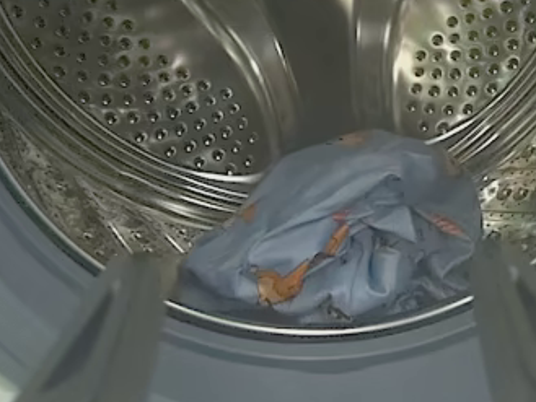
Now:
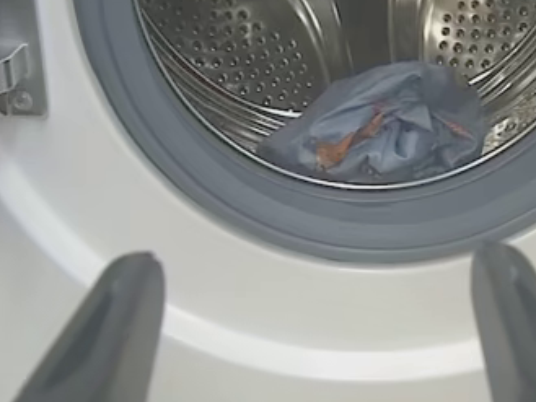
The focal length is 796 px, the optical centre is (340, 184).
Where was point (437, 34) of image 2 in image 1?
[408, 75]
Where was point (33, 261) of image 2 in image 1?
out of view
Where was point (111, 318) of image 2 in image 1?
on the gripper
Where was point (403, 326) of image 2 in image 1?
out of view
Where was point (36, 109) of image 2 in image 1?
out of view
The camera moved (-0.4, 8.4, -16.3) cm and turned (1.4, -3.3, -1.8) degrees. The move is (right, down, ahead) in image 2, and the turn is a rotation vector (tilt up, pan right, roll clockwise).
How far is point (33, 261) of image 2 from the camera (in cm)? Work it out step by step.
Match in image 1: out of view, so can't triangulate
Depth by eye ≈ 45.6 cm
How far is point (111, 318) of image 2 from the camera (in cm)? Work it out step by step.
Match in image 1: it moves with the camera, so can't triangulate
Depth by eye ≈ 9.0 cm
